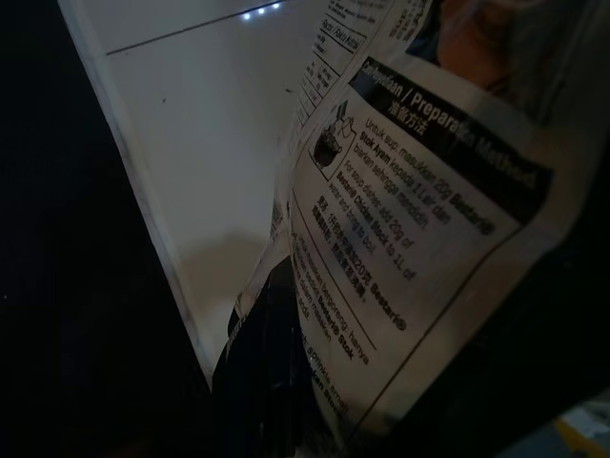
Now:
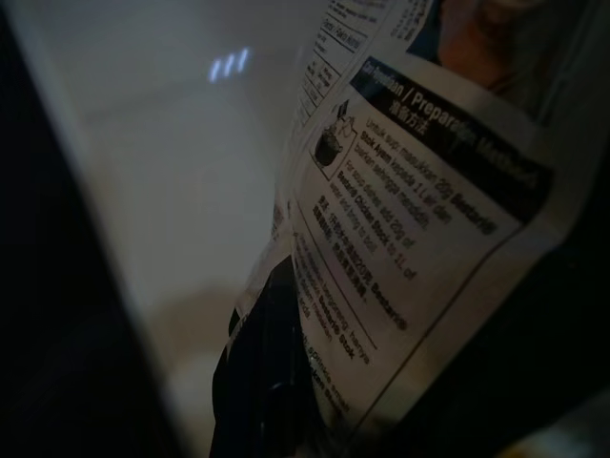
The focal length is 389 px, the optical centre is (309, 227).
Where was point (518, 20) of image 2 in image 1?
moved
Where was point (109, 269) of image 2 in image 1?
[137, 208]
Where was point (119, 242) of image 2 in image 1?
[148, 183]
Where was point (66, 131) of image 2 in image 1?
[101, 65]
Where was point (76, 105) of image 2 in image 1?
[112, 39]
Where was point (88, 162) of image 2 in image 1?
[121, 99]
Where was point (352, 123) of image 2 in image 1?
on the gripper
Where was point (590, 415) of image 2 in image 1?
out of view
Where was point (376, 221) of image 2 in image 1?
moved
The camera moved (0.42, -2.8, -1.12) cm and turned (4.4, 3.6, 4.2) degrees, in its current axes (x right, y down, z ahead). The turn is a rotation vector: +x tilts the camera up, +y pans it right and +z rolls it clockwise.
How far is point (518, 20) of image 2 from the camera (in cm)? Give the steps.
In image 1: it moved, so can't triangulate
Depth ≈ 8.4 cm
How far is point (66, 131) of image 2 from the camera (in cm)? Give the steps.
In image 1: (101, 65)
Lens distortion: small
With the camera's turn undone = (101, 65) rotated by (-4.4, -3.6, -4.2) degrees = (64, 110)
Shift in y = 110 − 131 = -21 px
Pixels from centre = 110 − 227 = -117 px
Depth = (focal length × move down − pixels from centre × move ahead) ÷ shift = (389 × (-2.8) − (-117) × (-1.12)) ÷ (-21) = (-1089.2 − 131.04) ÷ (-21) = -1220.24 ÷ (-21) = 58.1 cm
